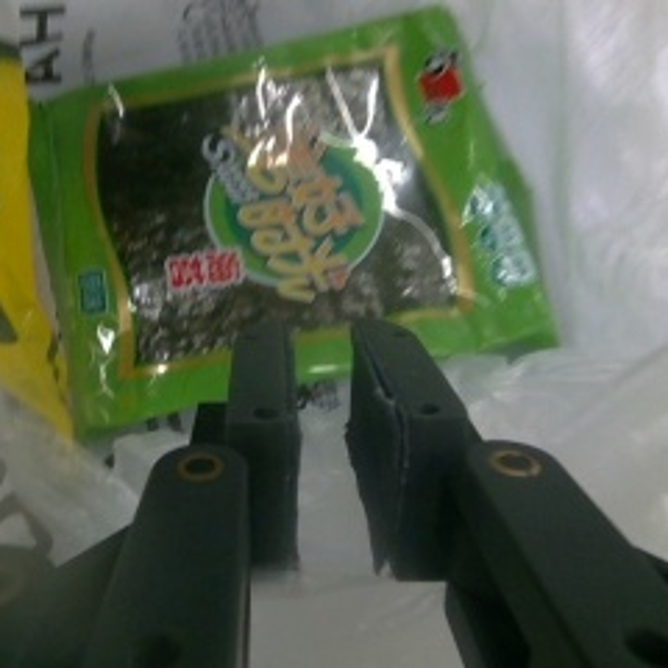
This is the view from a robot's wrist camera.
The true width of the green packet is 12.8 centimeters.
The camera is separated from the green packet by 17.0 centimeters.
